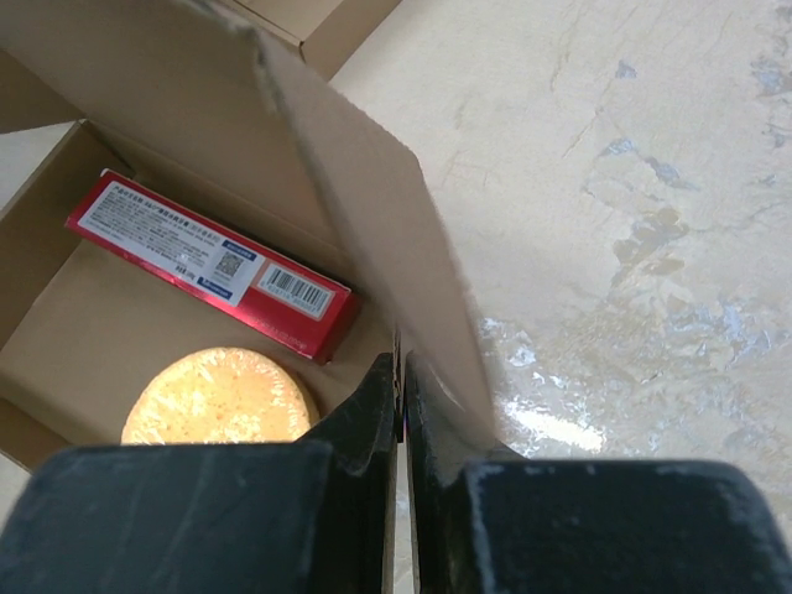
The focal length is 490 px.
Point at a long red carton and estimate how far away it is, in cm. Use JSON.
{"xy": [292, 303], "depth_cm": 28.9}
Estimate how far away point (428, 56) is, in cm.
38.8
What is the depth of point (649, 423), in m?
0.306
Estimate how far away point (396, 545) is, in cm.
29.0
